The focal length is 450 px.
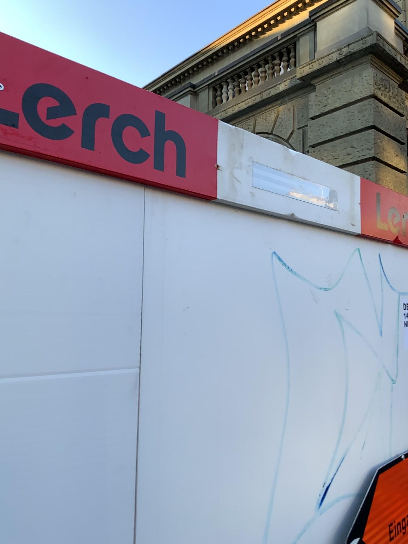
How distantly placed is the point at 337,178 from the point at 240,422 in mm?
619

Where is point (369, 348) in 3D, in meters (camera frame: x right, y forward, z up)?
(0.44, 1.19, -0.22)

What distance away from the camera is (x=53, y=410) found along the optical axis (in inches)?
23.9

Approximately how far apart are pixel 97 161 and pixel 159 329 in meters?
0.28

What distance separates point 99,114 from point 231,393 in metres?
0.53

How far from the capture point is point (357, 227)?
3.70 ft

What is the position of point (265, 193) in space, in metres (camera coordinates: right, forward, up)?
(0.13, 0.91, 0.15)

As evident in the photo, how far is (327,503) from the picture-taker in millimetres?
1001

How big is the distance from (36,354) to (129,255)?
20 cm

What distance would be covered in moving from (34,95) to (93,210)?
0.56ft

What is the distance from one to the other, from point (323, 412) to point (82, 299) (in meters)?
0.64

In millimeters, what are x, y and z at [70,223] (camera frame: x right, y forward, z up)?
(-189, 641, 61)

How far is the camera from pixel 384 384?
118 centimetres

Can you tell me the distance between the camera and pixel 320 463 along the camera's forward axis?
3.28 ft

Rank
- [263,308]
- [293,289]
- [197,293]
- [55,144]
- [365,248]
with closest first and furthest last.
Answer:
[55,144], [197,293], [263,308], [293,289], [365,248]

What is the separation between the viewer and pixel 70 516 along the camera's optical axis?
0.61 metres

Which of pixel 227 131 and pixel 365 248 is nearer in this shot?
pixel 227 131

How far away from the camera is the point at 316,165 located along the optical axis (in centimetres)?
106

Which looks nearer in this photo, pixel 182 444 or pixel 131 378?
pixel 131 378

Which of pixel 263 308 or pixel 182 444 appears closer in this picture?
pixel 182 444

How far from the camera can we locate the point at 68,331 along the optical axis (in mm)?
627

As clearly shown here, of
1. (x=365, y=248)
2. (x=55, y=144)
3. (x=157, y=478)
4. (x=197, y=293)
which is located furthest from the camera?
(x=365, y=248)

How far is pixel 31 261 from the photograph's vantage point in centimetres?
60
